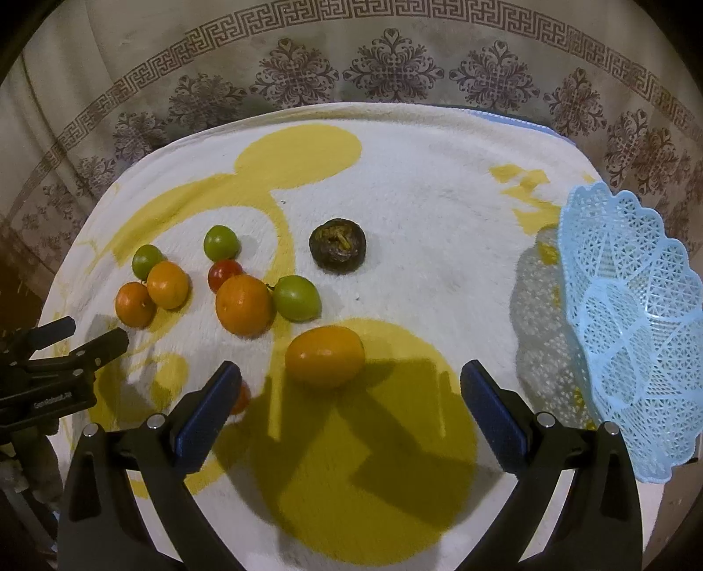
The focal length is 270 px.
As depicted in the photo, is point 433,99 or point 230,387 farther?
point 433,99

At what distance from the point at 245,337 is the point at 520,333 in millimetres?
182

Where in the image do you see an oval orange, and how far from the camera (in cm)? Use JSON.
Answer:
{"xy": [324, 356], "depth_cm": 13.3}

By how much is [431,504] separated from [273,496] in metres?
0.091

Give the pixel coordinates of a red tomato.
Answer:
(240, 397)

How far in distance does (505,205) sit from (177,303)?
0.278m

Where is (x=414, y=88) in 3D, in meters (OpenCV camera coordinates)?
(0.099, -0.300, 0.317)

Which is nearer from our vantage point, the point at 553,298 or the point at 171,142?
the point at 553,298

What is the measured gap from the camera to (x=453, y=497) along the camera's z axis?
0.108 m

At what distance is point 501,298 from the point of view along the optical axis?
0.158 m

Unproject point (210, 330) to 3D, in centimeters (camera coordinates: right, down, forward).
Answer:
(-10.2, 3.1, 18.0)

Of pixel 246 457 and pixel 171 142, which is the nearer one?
pixel 246 457

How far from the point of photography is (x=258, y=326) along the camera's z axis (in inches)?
6.34

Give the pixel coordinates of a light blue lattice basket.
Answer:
(633,316)

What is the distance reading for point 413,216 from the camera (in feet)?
0.656

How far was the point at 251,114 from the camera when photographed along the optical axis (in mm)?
368

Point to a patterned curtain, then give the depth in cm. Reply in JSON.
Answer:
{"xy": [395, 66], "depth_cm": 28.3}

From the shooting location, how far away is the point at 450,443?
124 millimetres

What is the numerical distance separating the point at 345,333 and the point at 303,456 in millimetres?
77

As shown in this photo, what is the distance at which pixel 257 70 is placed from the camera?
0.968 ft

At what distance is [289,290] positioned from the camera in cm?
16.2
